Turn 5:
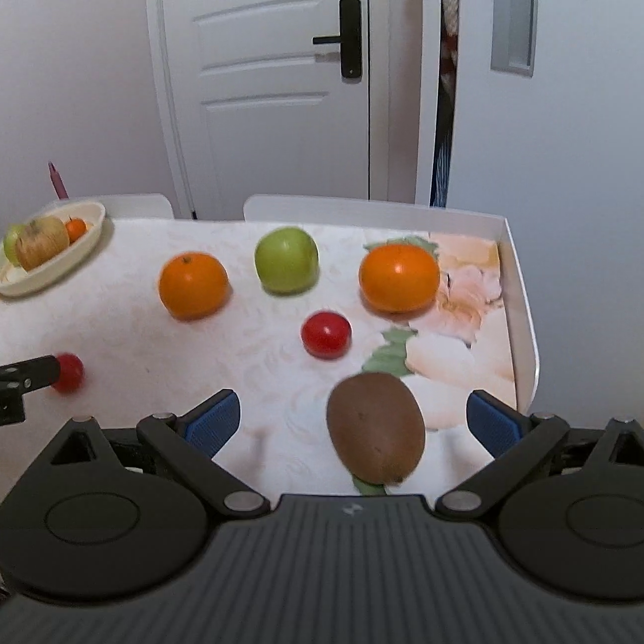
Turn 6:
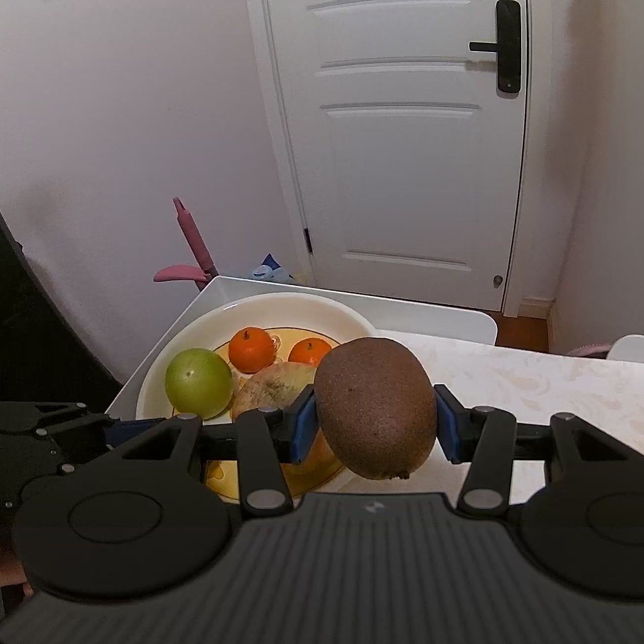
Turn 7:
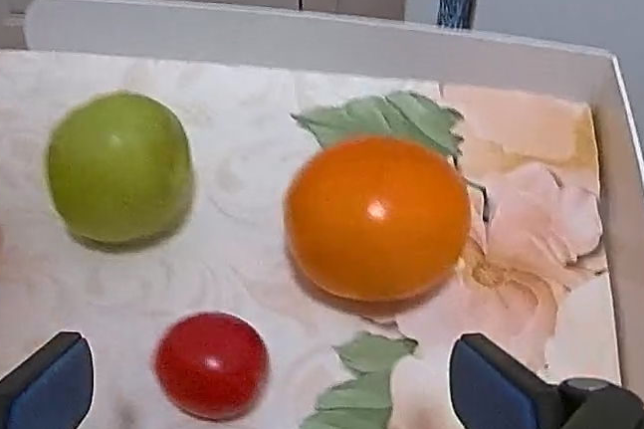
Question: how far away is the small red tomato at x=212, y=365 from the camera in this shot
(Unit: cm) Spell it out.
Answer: twenty-one centimetres

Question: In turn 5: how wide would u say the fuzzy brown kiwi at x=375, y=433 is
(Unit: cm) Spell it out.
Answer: five centimetres

